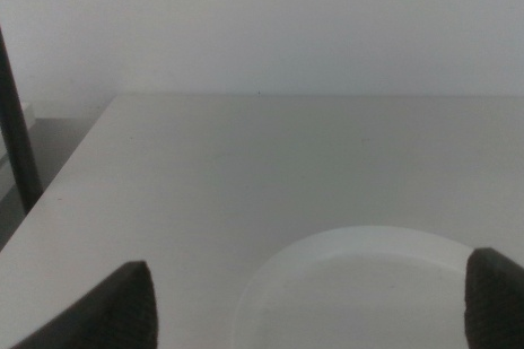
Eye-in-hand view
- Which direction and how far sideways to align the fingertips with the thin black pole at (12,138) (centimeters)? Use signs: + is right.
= -23.7
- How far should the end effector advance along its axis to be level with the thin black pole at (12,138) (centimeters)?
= 30.2
